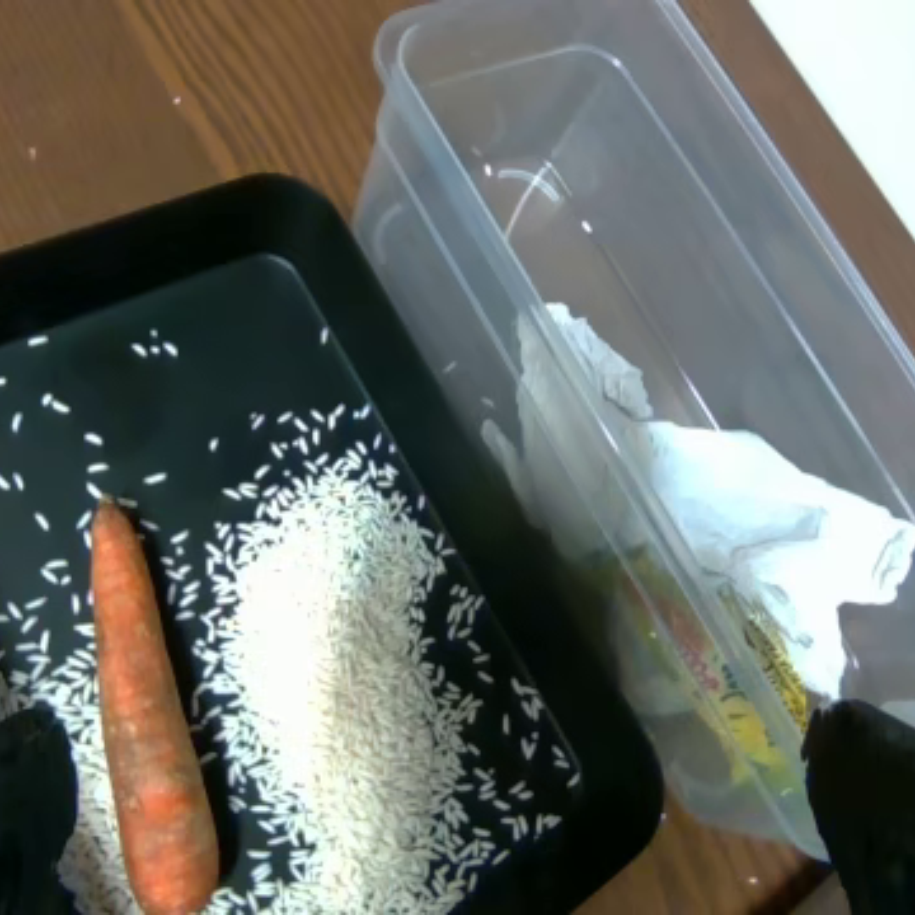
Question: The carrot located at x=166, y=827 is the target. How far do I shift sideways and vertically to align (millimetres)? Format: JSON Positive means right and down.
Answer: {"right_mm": -78, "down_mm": 129}

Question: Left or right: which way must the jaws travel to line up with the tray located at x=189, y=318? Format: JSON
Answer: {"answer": "left"}

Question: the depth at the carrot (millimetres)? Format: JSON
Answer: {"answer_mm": 239}

